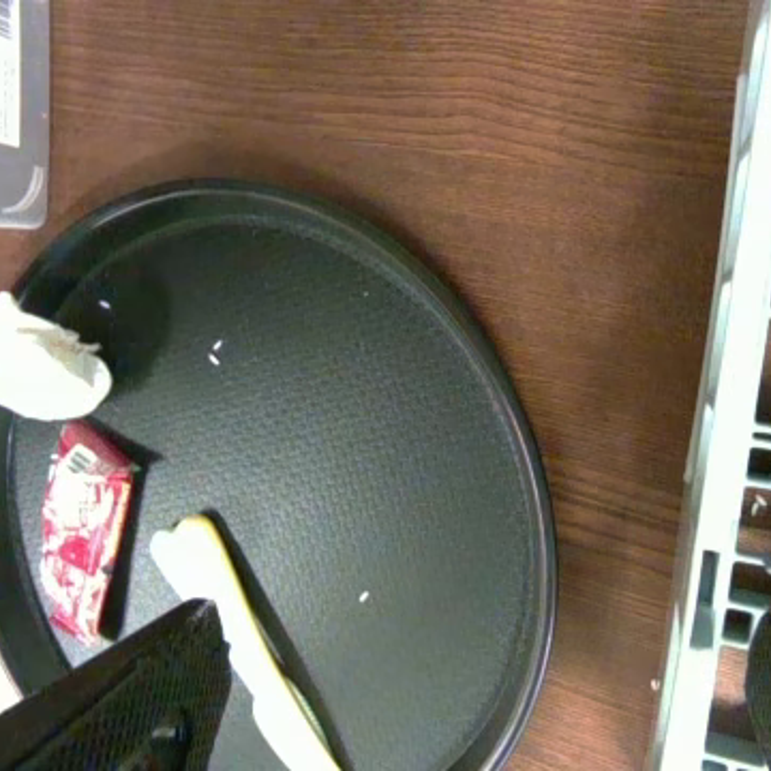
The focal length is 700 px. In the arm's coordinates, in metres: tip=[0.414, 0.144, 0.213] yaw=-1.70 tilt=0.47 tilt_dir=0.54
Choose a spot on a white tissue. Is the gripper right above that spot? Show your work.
White tissue: at (50, 382)
Going straight down, the gripper lands at: (644, 434)
Error right in the picture ≈ -0.298 m
Error up in the picture ≈ 0.019 m
Picture right, in the arm's axes = (cos(yaw), sin(yaw)) = (cos(-1.70), sin(-1.70)) = (-0.129, -0.992)
Picture up, in the arm's axes = (-sin(yaw), cos(yaw)) = (0.992, -0.129)
Move = error right × picture right + error up × picture up = -0.298 × (-0.129, -0.992) + 0.019 × (0.992, -0.129) = (0.057, 0.293) m
New position = tip + move = (0.414, 0.144) + (0.057, 0.293) = (0.471, 0.437) m
Distance to move = √(0.057² + 0.293²) = 0.298 m
Lined up (within 0.02 m)? 0.298 ≥ 0.02, so no
